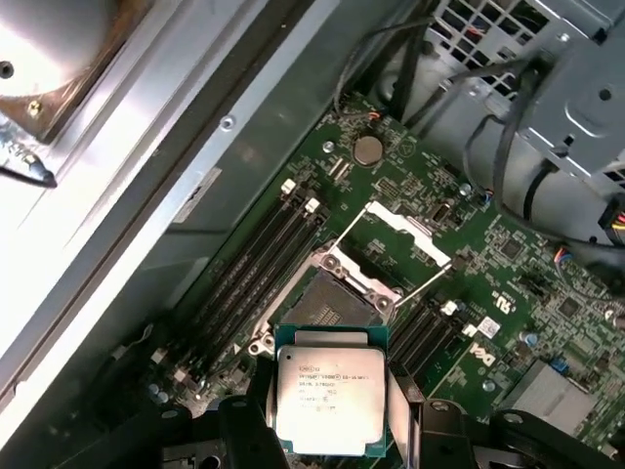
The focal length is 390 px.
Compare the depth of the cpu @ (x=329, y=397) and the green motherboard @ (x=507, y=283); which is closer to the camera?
The cpu.
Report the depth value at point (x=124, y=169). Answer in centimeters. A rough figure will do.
~30 cm.
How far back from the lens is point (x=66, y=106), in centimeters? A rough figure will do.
~30 cm.
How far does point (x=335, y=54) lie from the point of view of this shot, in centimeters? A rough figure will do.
~21 cm.
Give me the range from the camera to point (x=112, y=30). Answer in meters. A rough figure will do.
~0.29 m.
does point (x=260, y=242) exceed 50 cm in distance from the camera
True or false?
False.
